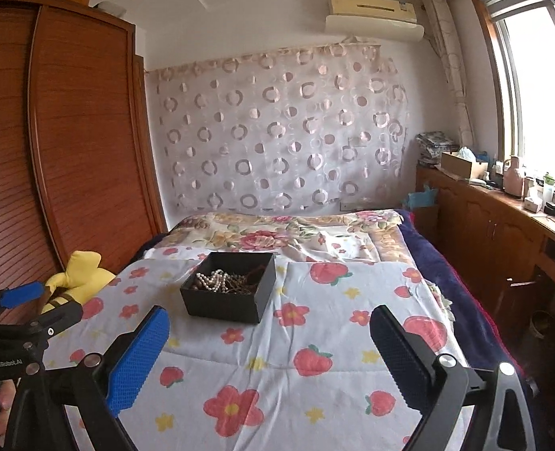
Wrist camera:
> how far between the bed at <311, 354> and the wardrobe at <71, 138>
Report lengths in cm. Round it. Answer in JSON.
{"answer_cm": 116}
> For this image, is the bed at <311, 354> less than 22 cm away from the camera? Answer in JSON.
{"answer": false}
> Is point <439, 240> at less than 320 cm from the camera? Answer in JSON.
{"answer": true}
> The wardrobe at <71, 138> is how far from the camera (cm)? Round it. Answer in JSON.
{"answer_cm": 73}
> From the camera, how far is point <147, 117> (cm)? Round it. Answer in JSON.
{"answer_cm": 202}
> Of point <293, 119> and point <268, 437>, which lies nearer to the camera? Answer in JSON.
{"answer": "point <268, 437>"}
